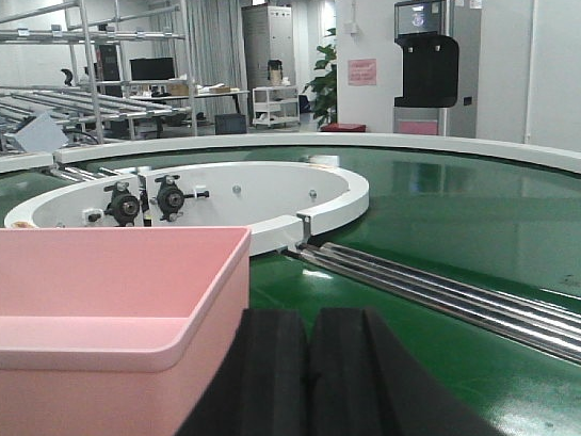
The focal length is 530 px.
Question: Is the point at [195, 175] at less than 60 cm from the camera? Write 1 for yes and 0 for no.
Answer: 0

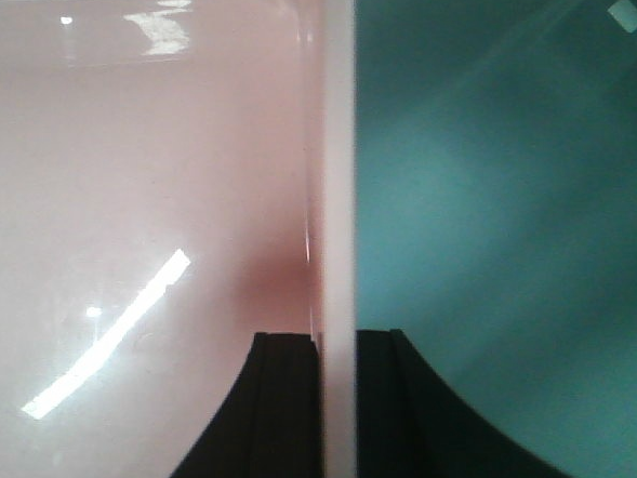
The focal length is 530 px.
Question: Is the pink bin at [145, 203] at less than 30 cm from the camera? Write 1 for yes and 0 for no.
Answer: 1

